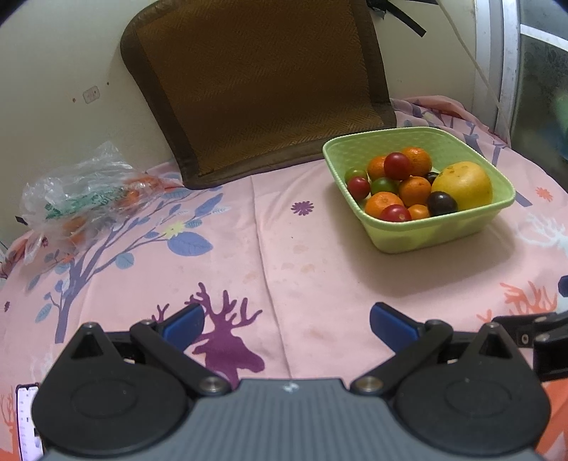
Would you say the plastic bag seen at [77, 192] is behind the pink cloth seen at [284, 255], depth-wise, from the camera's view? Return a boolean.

true

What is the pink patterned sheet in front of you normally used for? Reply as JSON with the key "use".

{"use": "covering a bed or mattress"}

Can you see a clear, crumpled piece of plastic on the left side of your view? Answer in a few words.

Yes, on the left.

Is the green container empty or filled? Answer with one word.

Filled

